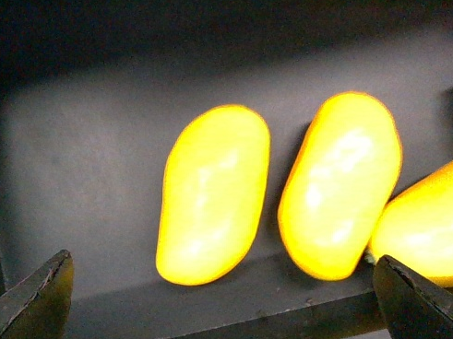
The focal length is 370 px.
the mango width, estimated (inches):
2.1
the mango tip-to-tip length (inches):
3.7
est. distance the tray lip at (268,322) to the mango at (215,193) (inches):
3.0
